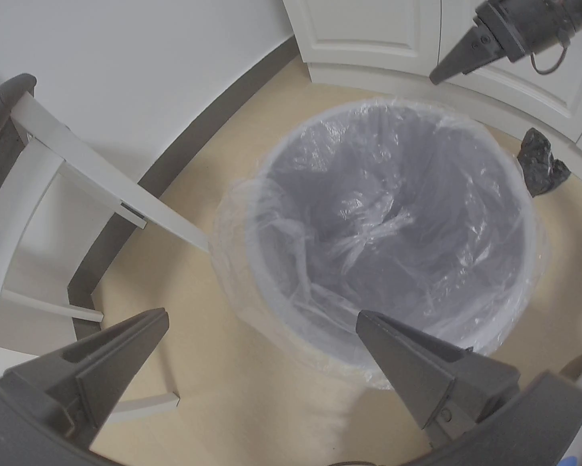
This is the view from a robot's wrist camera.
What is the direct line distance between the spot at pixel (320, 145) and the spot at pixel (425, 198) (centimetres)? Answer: Somewhere around 14.7 cm.
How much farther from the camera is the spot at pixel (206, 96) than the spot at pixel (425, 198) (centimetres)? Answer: The spot at pixel (206, 96) is 32.1 cm farther back.
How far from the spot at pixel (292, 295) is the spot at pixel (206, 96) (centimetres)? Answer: About 69.3 cm.
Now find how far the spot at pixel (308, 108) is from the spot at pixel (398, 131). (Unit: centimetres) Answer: 46.7 cm or so.
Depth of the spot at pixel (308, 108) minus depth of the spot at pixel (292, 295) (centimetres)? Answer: The spot at pixel (308, 108) is 43.1 cm farther back.
